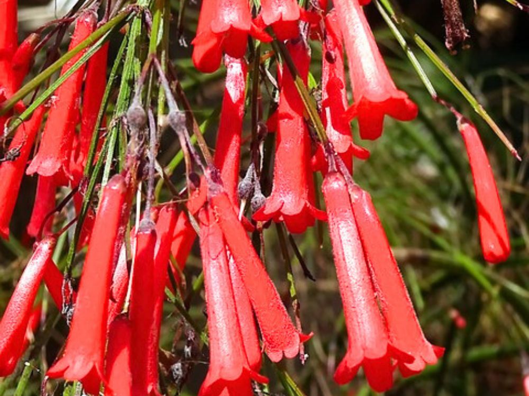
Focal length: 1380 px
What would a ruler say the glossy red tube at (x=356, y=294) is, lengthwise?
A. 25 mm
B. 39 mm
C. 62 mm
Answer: A. 25 mm
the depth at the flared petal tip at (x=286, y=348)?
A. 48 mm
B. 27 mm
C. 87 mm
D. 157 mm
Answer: D. 157 mm
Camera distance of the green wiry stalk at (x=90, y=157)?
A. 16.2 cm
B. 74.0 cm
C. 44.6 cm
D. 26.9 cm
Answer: A. 16.2 cm
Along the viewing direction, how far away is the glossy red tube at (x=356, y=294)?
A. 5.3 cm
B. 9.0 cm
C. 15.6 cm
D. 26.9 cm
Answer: C. 15.6 cm
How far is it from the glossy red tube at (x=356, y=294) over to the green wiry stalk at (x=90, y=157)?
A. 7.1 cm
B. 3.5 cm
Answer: B. 3.5 cm
